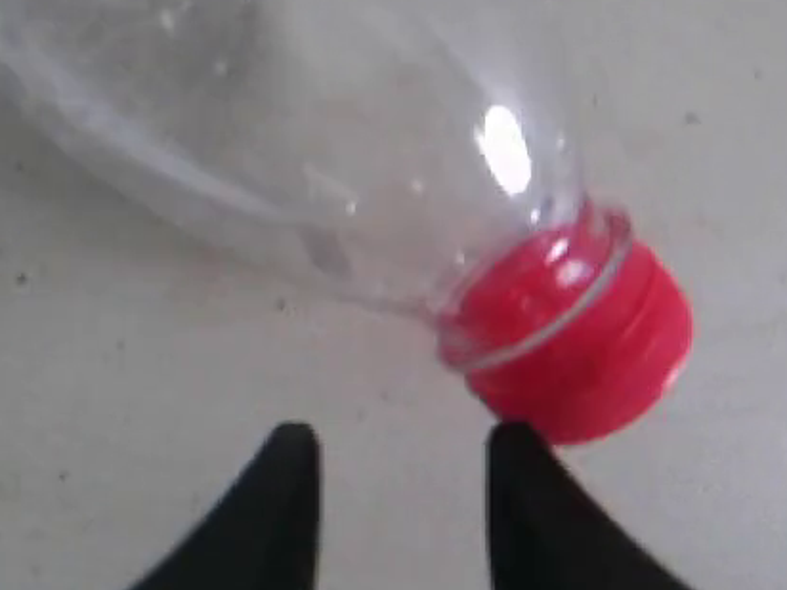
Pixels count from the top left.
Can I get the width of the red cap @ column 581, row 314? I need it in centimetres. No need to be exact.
3
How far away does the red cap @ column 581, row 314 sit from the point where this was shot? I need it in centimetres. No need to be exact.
12
